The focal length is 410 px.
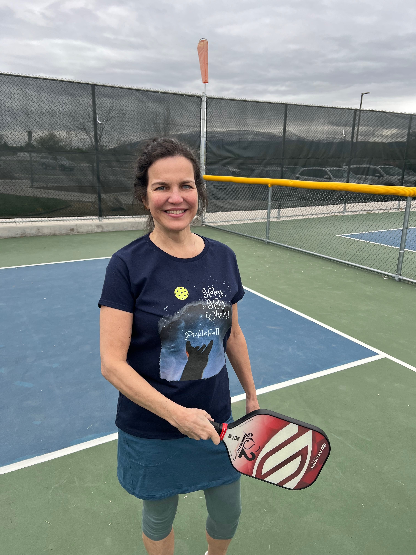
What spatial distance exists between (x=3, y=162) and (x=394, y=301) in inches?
323

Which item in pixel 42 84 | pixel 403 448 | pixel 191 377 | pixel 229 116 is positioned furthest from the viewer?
pixel 229 116

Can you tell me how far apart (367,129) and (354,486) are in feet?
41.6

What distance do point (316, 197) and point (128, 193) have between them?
597 centimetres

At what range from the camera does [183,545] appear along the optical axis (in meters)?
2.11

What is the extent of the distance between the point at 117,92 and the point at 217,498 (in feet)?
31.4

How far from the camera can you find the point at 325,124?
12102mm

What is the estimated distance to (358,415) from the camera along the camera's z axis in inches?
124

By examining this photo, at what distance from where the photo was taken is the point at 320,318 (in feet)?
16.4

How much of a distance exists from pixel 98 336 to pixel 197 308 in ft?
10.4

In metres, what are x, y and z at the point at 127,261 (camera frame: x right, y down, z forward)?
(-0.28, -0.06, 1.42)

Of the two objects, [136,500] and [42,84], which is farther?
[42,84]

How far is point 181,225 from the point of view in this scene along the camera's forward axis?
1504 millimetres

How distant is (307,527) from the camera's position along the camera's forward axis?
7.28ft

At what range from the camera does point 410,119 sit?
535 inches

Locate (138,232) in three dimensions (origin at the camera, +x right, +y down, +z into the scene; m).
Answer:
(-1.77, -1.13, 10.30)

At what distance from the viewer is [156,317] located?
1.42 m

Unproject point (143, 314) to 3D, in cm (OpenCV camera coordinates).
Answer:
(-23, 13, 142)

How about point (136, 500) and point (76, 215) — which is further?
point (76, 215)

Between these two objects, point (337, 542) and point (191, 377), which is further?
point (337, 542)

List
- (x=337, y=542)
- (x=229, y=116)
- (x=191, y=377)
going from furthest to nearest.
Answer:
(x=229, y=116) > (x=337, y=542) > (x=191, y=377)

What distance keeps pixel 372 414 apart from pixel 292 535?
1323 millimetres

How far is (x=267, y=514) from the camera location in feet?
7.52
